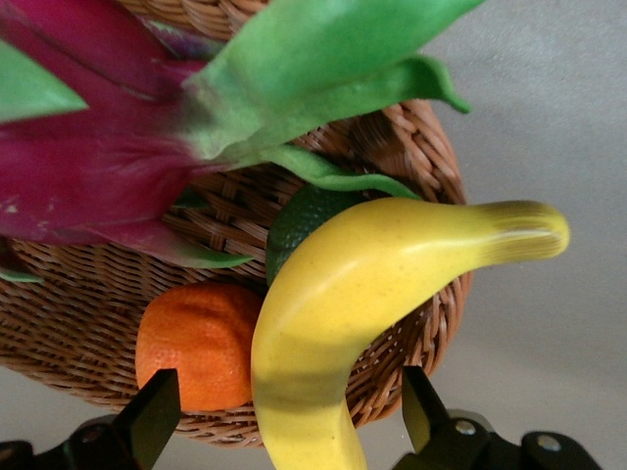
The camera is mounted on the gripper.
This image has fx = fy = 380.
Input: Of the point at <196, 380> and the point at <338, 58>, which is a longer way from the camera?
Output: The point at <196, 380>
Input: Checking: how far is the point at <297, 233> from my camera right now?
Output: 6.2 inches
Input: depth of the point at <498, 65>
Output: 7.2 inches
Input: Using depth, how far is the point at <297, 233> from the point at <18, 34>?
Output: 4.3 inches
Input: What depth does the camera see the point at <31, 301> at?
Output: 9.5 inches
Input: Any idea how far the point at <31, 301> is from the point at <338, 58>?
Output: 10.2 inches
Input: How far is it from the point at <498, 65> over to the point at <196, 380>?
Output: 8.3 inches
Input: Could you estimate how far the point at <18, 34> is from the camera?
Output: 4.3 inches
